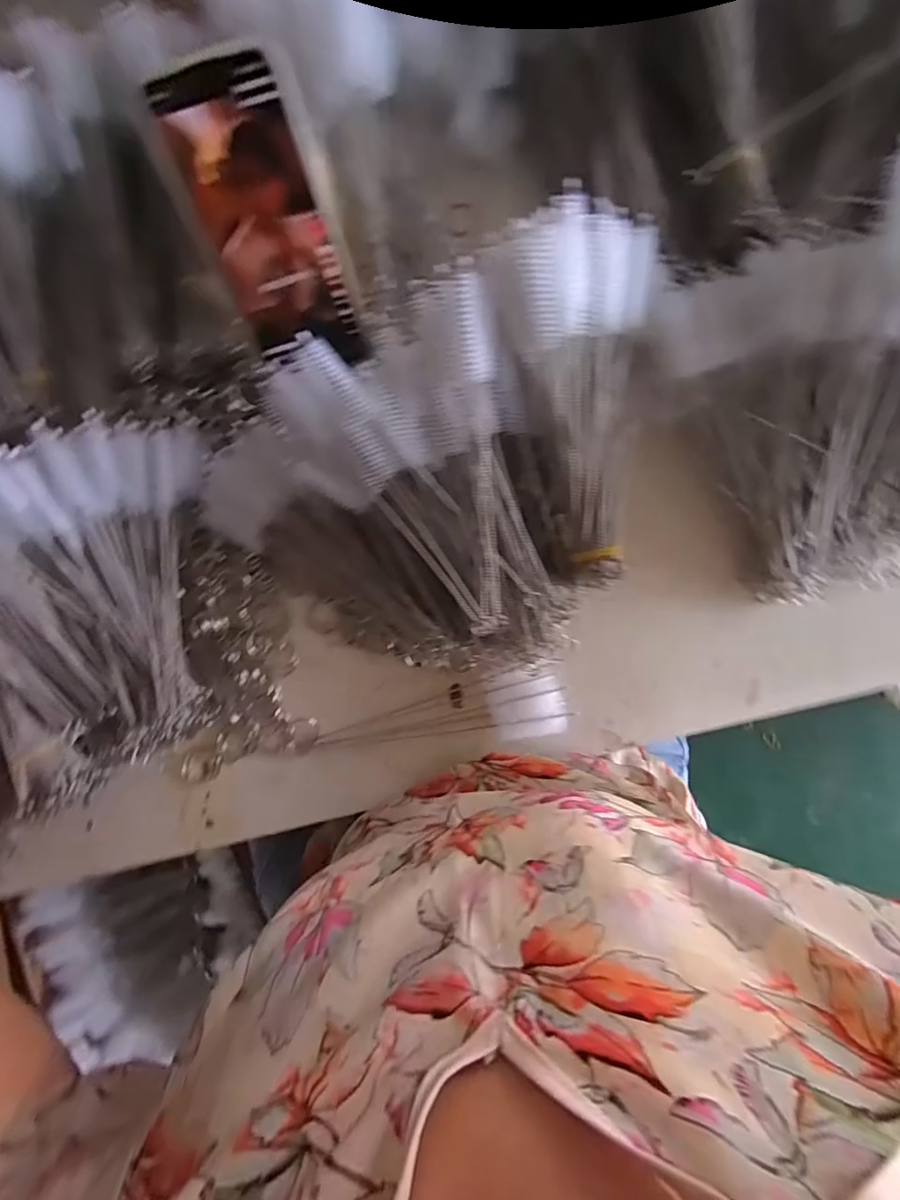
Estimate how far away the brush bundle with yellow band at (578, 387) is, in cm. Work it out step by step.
Opposite edges: (621, 211), (572, 574)
Actual span parallel to the image plane ≈ 21.7 cm
Span in pixels = √((621 - 572)² + (574 - 211)²) = 366 px
Focal length ≈ 520 px
Depth = focal length · actual span / span in pixels = 520 · 21.7 / 366 = 30.8 cm
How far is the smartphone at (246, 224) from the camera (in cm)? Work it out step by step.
Opposite edges: (209, 49), (346, 363)
Actual span parallel to the image plane ≈ 21.2 cm
Span in pixels = √((346 - 209)² + (363 - 49)²) = 343 px
Depth = focal length · actual span / span in pixels = 520 · 21.2 / 343 = 32.1 cm
